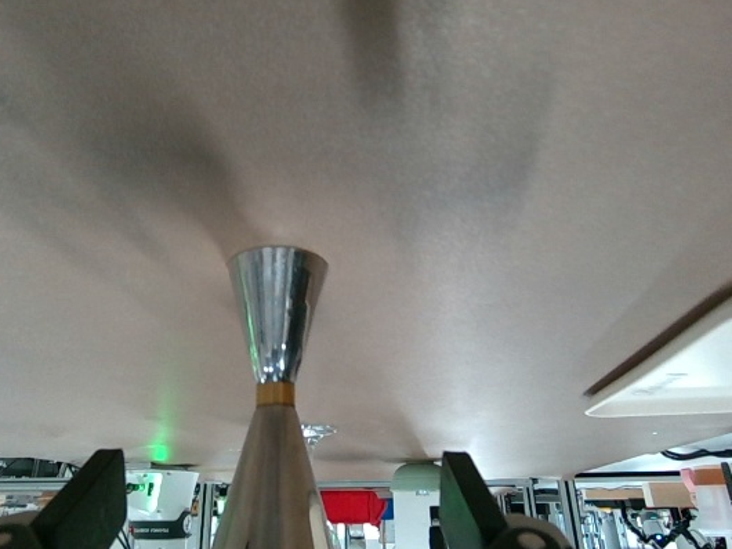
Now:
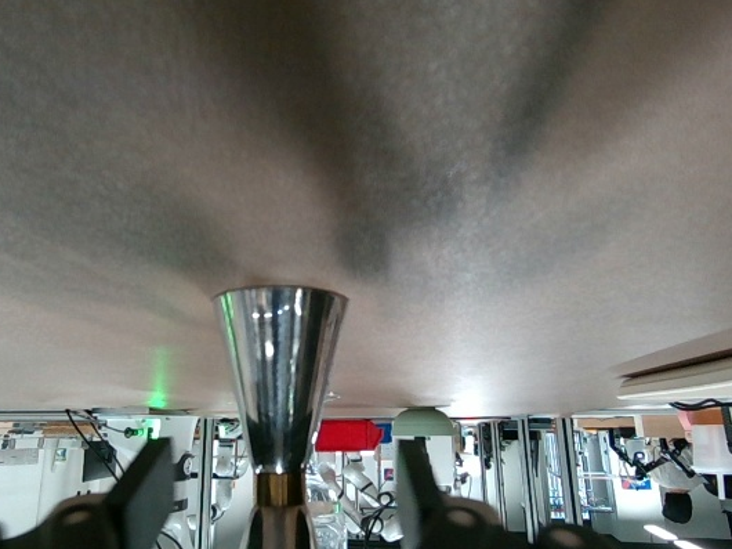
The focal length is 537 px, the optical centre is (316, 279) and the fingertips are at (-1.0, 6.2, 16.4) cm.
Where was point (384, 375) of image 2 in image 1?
[374, 390]
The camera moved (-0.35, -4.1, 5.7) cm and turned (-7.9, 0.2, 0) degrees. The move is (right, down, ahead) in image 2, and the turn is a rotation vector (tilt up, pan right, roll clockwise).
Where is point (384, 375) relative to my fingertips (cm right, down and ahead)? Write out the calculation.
In image 1: (374, 390)
Lens distortion: small
With the camera's turn undone = (374, 390) rotated by (7.9, -0.2, 0) degrees = (371, 314)
Shift in y = 314 - 375 = -61 px
Pixels from centre = 314 - 279 = 35 px
Depth = (focal length * move down - pixels from centre * move ahead) / shift = (537 * (-4.1) - 35 * 5.7) / (-61) = (-2201.7 - 199.5) / (-61) = -2401.2 / (-61) = 39.4 cm
Right of the camera = (x - centre x) * depth / focal length = (384 - 316) * 39.4 / 537 = 5.0 cm
Down from the camera = (y - centre y) * depth / focal length = (375 - 279) * 39.4 / 537 = 7.0 cm
From the fingertips = (right, down, depth) - fingertips = (5.0, 7.0, 39.4) - (-1.0, 6.2, 16.4) = (6.0, 0.8, 23.0) cm
Is that point where the fingertips would close? no
